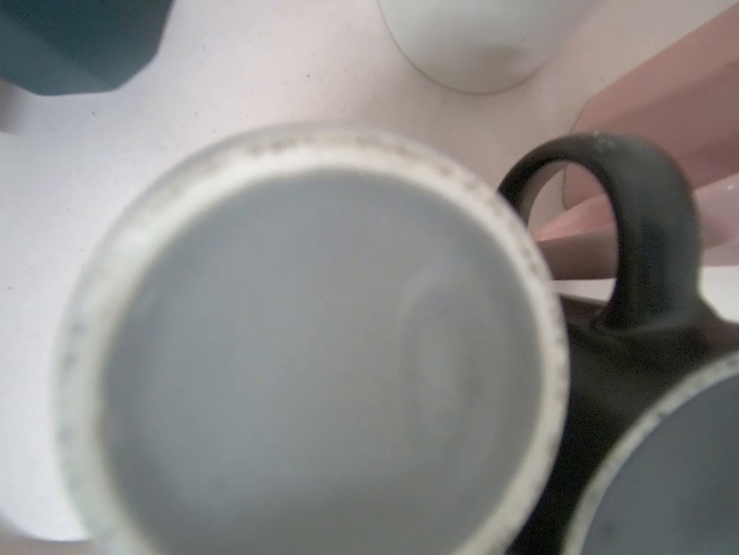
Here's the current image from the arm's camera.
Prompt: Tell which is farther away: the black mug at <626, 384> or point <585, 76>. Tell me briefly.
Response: Point <585, 76> is farther.

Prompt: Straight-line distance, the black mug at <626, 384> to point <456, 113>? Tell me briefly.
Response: About 0.123 m.

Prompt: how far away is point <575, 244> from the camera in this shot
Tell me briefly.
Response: Approximately 0.094 m.

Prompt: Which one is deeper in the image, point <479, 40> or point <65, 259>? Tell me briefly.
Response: That's point <65, 259>.

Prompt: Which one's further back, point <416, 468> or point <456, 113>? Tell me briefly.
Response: That would be point <456, 113>.

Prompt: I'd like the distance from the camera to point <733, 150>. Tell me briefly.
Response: Close to 0.071 m.

